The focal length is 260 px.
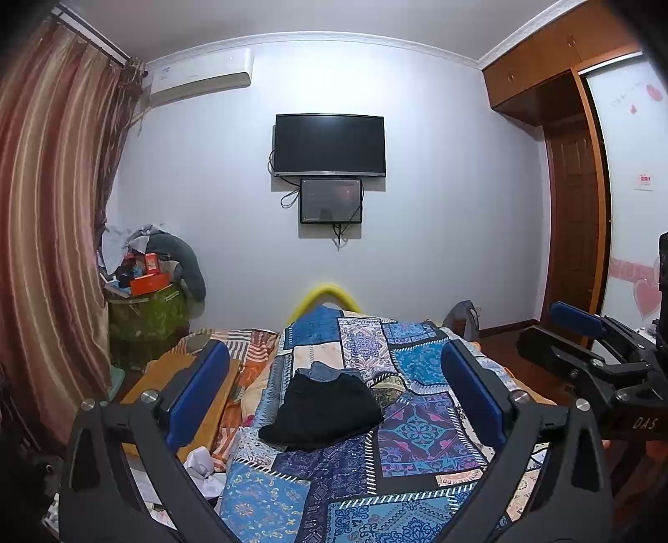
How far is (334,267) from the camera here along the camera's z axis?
1.733 meters

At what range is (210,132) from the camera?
147.3 cm

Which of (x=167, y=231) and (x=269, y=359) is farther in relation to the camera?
(x=167, y=231)

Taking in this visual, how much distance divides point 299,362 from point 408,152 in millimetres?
1548

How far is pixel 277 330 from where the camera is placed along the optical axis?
176.1 cm

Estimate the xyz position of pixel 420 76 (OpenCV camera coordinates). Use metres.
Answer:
(0.671, -1.529, 1.528)

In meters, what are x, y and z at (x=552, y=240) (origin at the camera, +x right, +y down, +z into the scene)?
(2.021, -0.271, 1.745)

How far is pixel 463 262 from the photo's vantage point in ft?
5.999

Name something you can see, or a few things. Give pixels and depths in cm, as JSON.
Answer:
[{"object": "patchwork quilt", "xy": [422, 430], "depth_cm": 44.5}, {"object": "bluish garment", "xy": [329, 369], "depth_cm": 73.1}]

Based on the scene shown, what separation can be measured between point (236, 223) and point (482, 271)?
1.904 metres

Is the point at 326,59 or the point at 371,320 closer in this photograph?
the point at 371,320

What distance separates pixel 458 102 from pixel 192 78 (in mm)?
2053

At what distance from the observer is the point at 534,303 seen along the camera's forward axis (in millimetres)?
2003

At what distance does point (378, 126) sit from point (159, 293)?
1738mm

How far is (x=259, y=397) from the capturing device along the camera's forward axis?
2.121 ft

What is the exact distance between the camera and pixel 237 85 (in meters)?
1.412

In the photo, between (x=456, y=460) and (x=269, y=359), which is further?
(x=269, y=359)

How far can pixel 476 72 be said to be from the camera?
5.066ft
